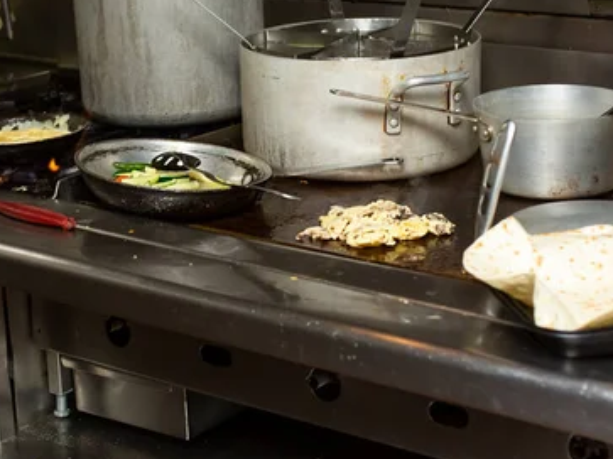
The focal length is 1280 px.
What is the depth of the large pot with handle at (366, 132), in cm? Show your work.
Edge pixels: (239, 92), (480, 92)
Actual size ≈ 36.2 cm
Apparent size = 480 - 239 = 241 px
Distance from the camera = focal length × actual size / apparent size = 1280 × 36.2 / 241 = 192.3 cm
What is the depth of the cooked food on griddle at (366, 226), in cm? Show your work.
Edge pixels: (297, 234), (455, 226)
Actual size ≈ 21.3 cm
Apparent size = √((455 - 297)² + (234 - 226)²) = 158 px
Distance from the camera = focal length × actual size / apparent size = 1280 × 21.3 / 158 = 172.6 cm
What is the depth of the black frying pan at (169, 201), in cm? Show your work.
Edge pixels: (74, 163), (270, 177)
Actual size ≈ 29.3 cm
Apparent size = √((270 - 74)² + (177 - 163)²) = 196 px
Distance from the camera = focal length × actual size / apparent size = 1280 × 29.3 / 196 = 191.3 cm
